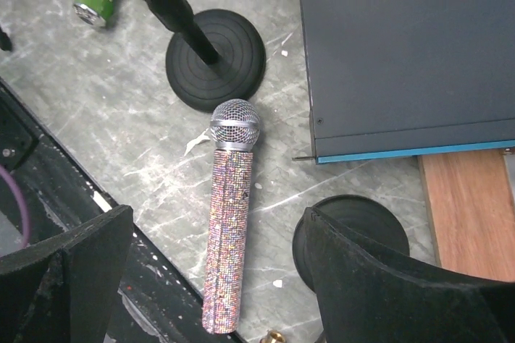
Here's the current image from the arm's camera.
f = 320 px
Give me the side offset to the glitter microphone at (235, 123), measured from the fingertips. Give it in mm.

Roughly 11 millimetres right.

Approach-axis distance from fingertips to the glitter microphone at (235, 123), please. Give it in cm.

14.2 centimetres.

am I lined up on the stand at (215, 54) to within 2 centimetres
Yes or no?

no

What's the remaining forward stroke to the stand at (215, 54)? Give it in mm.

Roughly 214 millimetres.

